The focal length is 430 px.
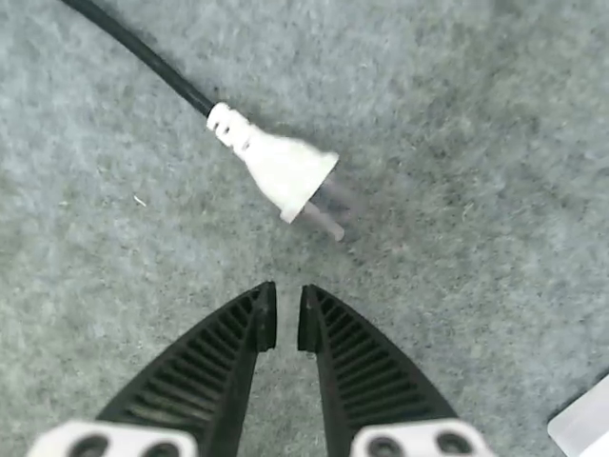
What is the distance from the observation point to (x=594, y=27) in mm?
140

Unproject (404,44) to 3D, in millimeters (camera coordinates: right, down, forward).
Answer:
(33, -57, 137)

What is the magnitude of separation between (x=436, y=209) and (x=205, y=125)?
81 mm

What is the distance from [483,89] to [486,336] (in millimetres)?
84

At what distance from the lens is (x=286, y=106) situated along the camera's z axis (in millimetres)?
137

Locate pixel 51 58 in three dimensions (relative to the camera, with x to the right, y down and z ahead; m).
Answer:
(-0.075, -0.050, 0.131)

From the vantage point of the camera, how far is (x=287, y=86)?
13.6 cm

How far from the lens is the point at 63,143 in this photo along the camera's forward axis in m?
0.13

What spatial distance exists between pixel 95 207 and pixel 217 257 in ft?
0.14

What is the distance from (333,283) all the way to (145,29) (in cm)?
9.9

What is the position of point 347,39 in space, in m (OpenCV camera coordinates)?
(0.015, -0.058, 0.136)

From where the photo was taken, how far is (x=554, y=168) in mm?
146

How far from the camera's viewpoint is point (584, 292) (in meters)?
0.15

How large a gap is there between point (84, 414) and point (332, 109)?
0.13 metres

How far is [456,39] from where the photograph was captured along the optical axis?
138mm

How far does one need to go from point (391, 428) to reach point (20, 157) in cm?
13.1

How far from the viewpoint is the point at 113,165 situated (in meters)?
0.14

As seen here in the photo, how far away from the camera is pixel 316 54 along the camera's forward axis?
136 mm

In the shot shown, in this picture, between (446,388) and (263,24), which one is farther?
(446,388)
